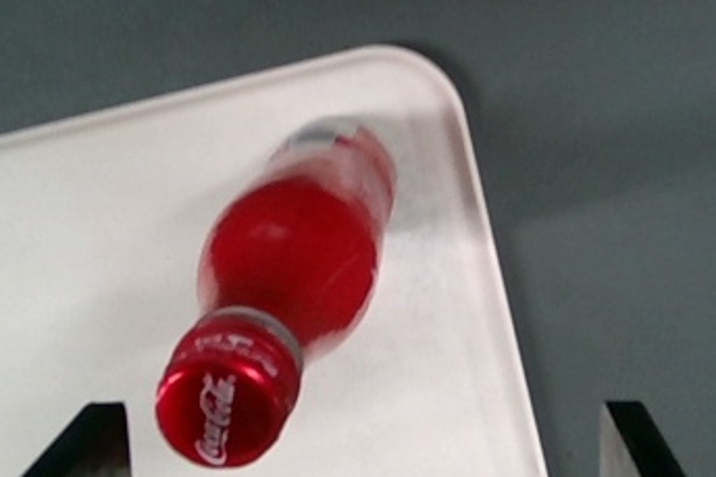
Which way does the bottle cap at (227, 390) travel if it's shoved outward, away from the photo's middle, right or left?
left
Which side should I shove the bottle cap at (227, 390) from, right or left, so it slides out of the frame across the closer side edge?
right
